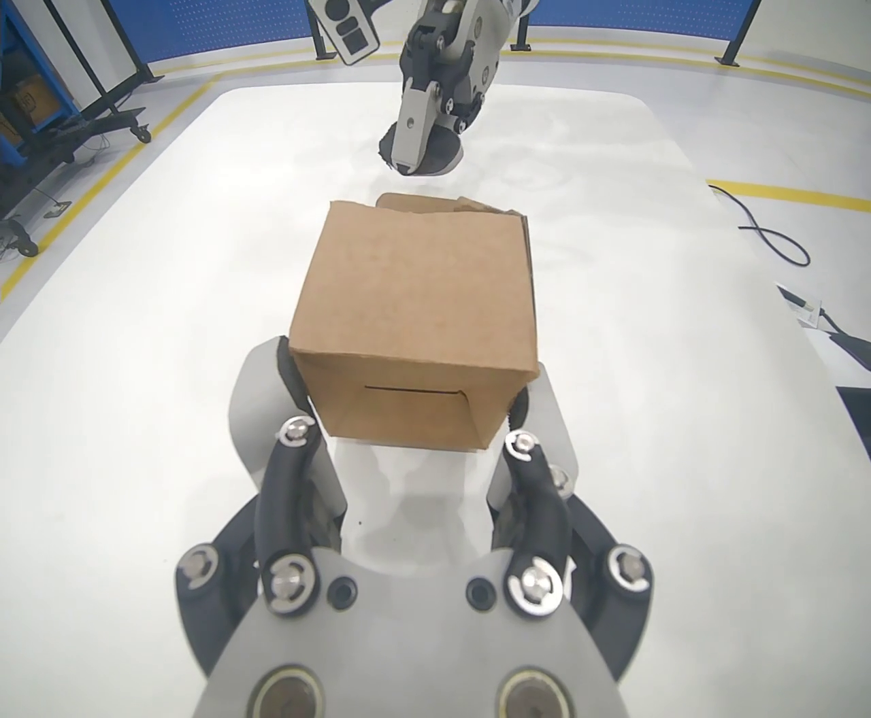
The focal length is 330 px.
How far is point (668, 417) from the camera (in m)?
0.18
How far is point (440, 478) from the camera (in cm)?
16.5
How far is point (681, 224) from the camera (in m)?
0.27
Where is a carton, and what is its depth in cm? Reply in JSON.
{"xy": [416, 285], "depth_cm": 10.9}
